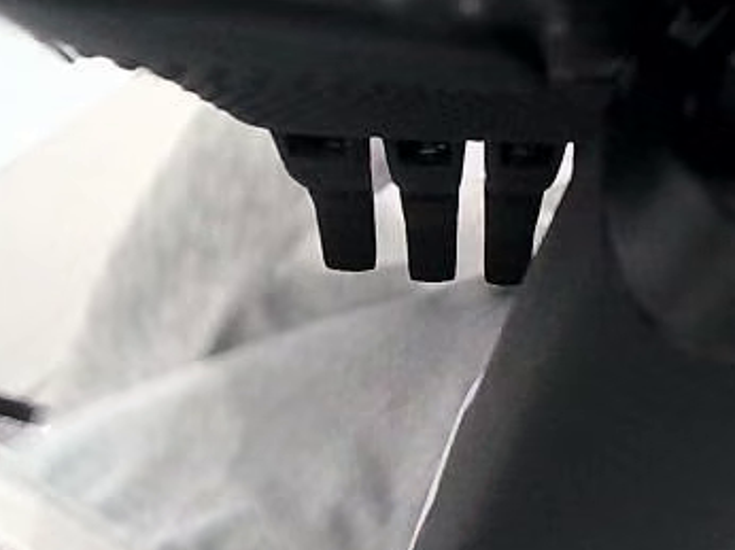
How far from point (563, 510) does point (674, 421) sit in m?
0.019

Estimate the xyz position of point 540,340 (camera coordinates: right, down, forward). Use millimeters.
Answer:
(19, 7, 69)

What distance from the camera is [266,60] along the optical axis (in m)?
0.067

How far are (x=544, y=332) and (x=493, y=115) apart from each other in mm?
24

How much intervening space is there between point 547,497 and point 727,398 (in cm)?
2.5

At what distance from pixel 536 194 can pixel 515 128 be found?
53 millimetres

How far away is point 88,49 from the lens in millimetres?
71

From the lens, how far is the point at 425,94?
0.223ft

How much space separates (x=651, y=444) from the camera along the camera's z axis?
0.064 m

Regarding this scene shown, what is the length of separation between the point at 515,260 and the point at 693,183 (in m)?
0.083

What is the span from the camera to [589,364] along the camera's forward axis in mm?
64

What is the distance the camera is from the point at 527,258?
0.443ft

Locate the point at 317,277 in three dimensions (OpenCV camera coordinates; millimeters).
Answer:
(-15, 1, 210)

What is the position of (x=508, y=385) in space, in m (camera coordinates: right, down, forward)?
(0.017, 0.013, 0.074)

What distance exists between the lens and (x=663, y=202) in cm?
5.4

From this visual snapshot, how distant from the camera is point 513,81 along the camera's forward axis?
0.064 metres

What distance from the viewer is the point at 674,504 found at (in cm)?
6.7

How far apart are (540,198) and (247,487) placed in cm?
11.5
